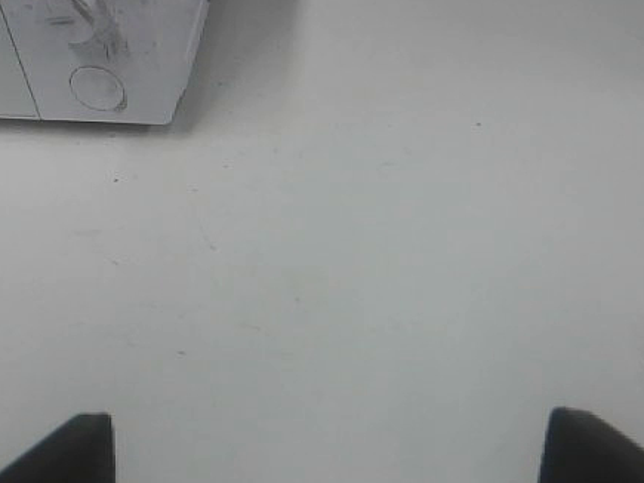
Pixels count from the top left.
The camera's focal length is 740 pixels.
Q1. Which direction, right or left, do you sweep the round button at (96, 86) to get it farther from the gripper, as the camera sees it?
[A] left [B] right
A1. A

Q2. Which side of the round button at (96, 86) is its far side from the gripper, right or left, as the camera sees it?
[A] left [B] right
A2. A

